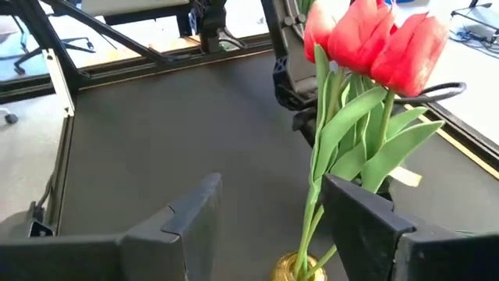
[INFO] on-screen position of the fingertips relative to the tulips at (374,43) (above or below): Below
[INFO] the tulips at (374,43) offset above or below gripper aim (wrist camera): Up 57 millimetres
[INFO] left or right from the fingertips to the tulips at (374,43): Right
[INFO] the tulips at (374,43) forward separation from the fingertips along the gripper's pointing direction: 55 millimetres
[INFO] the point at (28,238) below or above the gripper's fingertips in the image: Below
